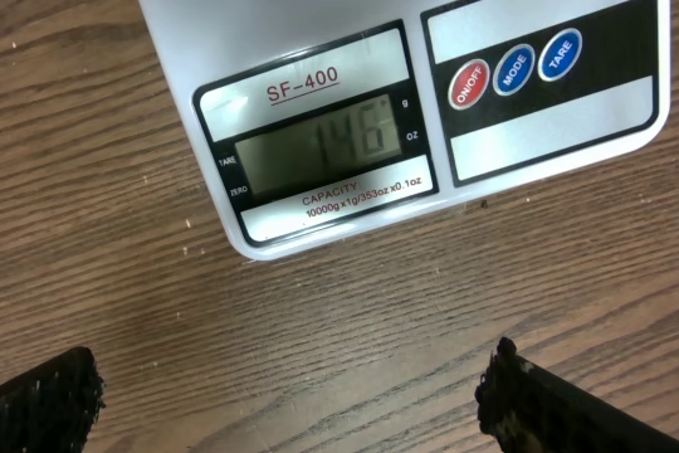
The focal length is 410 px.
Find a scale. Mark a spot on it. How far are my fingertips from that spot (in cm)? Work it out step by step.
Where the fingertips would meet: pixel (296, 372), depth ≈ 9.5 cm
Scale: pixel (311, 37), depth ≈ 12.3 cm
Forward = object depth - fingertip depth = 12.3 - 9.5 = 2.8 cm
Right of the fingertips ≈ 0.4 cm
Down from the fingertips ≈ -9.1 cm
Straight-line distance = √(forward² + right² + down²) = √(2.8² + 0.4² + (-9.1)²) = 9.5 cm
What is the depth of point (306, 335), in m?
0.166
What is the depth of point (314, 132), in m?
0.132
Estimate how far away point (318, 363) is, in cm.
16.9
